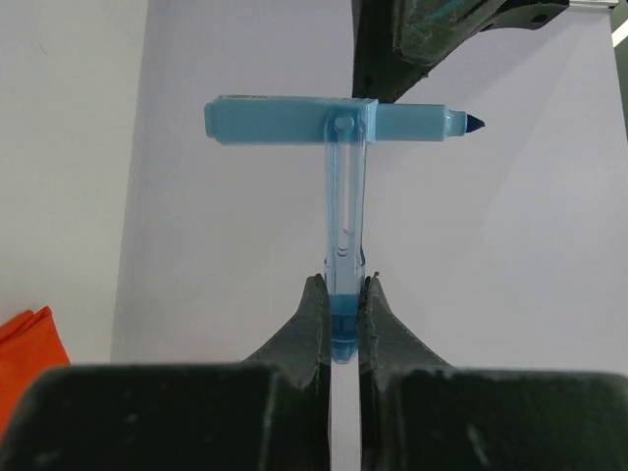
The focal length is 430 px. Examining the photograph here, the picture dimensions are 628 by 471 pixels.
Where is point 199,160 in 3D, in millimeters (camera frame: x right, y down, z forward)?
(-198, -131, 763)

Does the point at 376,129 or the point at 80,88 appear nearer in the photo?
the point at 376,129

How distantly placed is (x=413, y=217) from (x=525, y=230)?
20.8 centimetres

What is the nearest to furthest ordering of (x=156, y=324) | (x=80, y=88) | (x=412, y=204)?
1. (x=80, y=88)
2. (x=156, y=324)
3. (x=412, y=204)

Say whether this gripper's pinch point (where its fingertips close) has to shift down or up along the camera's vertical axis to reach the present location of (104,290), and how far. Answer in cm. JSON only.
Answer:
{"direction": "down", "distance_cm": 6.4}

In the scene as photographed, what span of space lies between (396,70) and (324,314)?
0.08 metres

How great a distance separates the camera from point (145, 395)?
35mm

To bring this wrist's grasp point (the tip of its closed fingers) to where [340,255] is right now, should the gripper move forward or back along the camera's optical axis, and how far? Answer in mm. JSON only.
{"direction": "back", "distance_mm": 24}

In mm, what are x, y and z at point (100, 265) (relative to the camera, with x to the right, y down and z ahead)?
(-302, 43, 632)

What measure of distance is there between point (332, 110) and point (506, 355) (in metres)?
0.71

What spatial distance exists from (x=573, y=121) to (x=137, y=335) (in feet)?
2.87

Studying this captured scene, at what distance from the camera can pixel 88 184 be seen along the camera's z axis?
60.1 centimetres

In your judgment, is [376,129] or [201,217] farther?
[201,217]

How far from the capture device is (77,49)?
57.3cm

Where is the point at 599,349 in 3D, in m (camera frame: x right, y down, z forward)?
(0.499, 0.201, 0.695)

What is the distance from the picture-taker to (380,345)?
85 millimetres

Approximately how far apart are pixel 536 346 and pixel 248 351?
1.598 ft

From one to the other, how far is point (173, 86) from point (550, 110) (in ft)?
2.35

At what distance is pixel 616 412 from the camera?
3.0 centimetres

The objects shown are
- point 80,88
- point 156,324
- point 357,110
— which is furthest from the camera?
point 156,324

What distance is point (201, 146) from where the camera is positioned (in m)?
0.77

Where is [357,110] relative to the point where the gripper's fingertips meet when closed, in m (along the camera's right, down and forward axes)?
(0.000, -0.051, -0.036)

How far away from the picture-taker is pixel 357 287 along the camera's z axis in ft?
0.41

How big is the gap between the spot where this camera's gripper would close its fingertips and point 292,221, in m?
0.59

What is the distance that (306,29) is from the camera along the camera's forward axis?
2.691 feet

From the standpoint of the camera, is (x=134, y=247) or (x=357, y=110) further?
(x=134, y=247)

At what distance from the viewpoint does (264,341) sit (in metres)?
0.69
